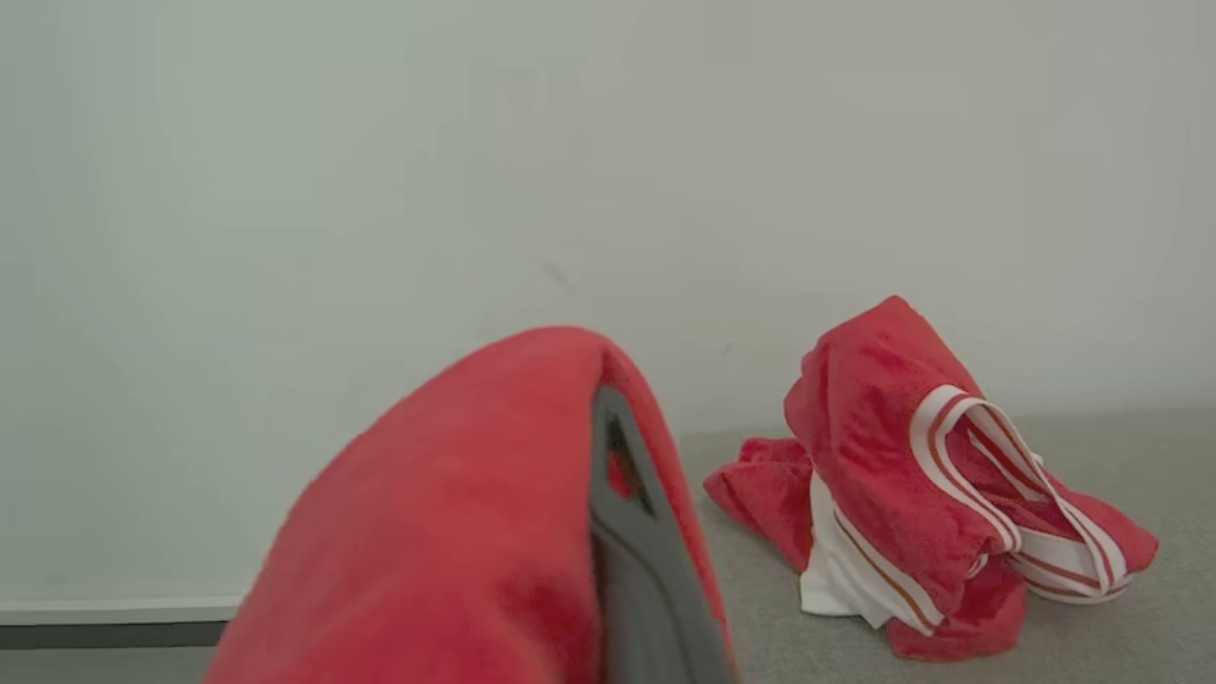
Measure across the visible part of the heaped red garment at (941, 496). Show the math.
True size ≈ 12.4 cm
Edge pixels: (833, 611), (1011, 423)
Apparent size = √((1011 - 833)² + (611 - 423)²) = 259 px
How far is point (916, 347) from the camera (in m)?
0.318
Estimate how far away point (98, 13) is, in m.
0.510
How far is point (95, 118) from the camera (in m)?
0.541
